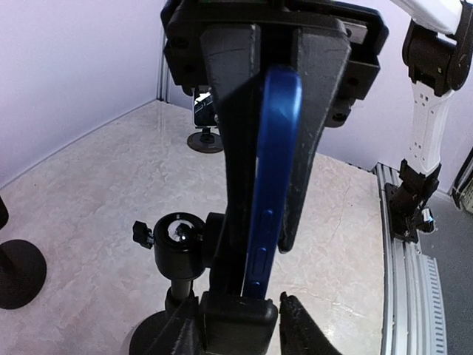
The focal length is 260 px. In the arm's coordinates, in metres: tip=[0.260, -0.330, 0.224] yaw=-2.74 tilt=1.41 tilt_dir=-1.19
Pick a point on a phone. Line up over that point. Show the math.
Phone: at (281, 105)
Going straight down, the gripper lands at: (240, 307)
Offset right in the image ≈ -0.003 m
Offset up in the image ≈ 0.002 m
Image right, in the arm's axes = (cos(yaw), sin(yaw)) = (cos(-2.74), sin(-2.74)) = (-0.920, -0.391)
Image up, in the arm's axes = (-sin(yaw), cos(yaw)) = (0.391, -0.920)
Move = offset right × image right + offset up × image up = -0.003 × (-0.920, -0.391) + 0.002 × (0.391, -0.920) = (0.004, -0.001) m
Goal = tip + move = (0.260, -0.330) + (0.004, -0.001) = (0.264, -0.331) m
Length of the move = √(0.004² + (-0.001)²) = 0.004 m
Already lined up (within 0.02 m)? 0.004 < 0.02, so yes
